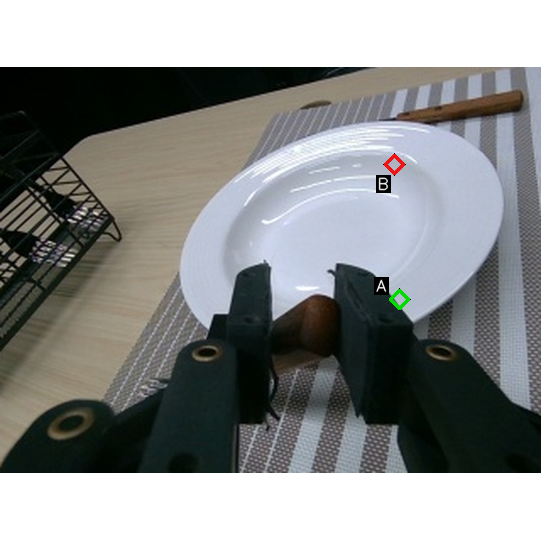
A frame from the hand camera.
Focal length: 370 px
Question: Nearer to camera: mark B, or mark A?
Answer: mark A

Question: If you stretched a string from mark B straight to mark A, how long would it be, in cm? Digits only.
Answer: 12.8

